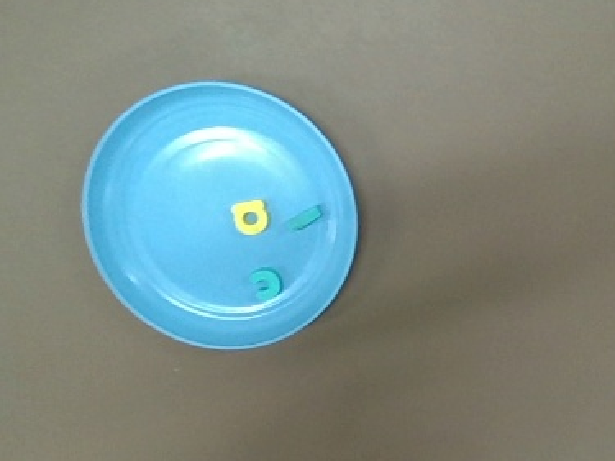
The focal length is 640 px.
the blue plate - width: 19.9 cm
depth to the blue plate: 48.0 cm
